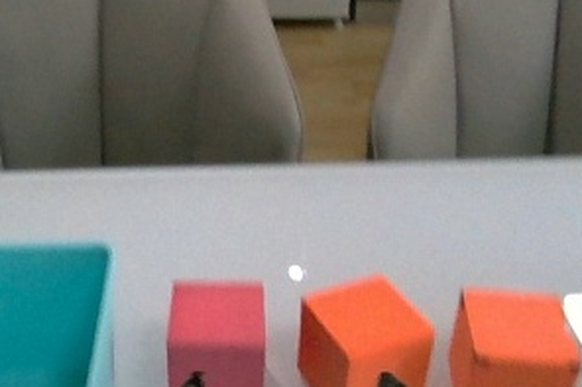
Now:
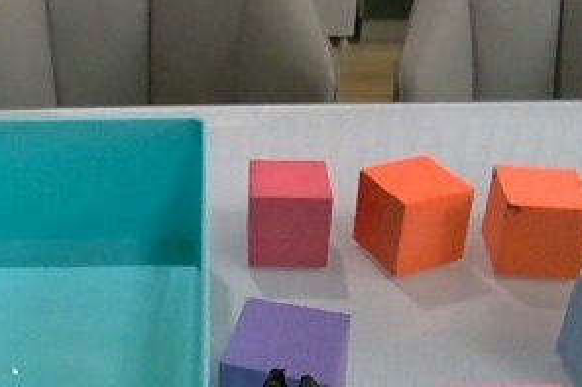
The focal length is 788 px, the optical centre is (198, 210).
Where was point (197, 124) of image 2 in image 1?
[103, 253]
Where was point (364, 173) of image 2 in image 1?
[307, 304]
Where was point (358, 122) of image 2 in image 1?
[320, 192]
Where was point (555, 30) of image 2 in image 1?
[550, 62]
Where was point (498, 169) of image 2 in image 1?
[466, 297]
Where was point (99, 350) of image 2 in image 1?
out of view
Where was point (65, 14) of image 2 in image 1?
[6, 50]
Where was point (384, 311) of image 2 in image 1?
out of view
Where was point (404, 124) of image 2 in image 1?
[371, 195]
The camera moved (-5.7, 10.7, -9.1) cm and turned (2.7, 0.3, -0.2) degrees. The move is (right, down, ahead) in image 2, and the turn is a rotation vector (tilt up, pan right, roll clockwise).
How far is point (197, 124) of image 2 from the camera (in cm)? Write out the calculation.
Match in image 1: (103, 253)
Lens distortion: small
Without the rotation = (103, 253) rotated by (-2.7, -0.3, 0.2) degrees = (98, 290)
Disparity in y = 290 - 124 = 166 px
Pixels from centre = 290 - 210 = 80 px
Depth = (focal length * move down - pixels from centre * move ahead) / disparity = (788 * 10.7 - 80 * (-9.1)) / 166 = (8431.6 - (-728)) / 166 = 9159.6 / 166 = 55.2 cm
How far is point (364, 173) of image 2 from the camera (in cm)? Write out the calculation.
Match in image 1: (307, 304)
Lens distortion: small
Without the rotation = (307, 304) rotated by (-2.7, -0.3, 0.2) degrees = (303, 342)
Disparity in y = 342 - 173 = 169 px
Pixels from centre = 342 - 210 = 132 px
Depth = (focal length * move down - pixels from centre * move ahead) / disparity = (788 * 10.7 - 132 * (-9.1)) / 169 = (8431.6 - (-1201.2)) / 169 = 9632.8 / 169 = 57.0 cm
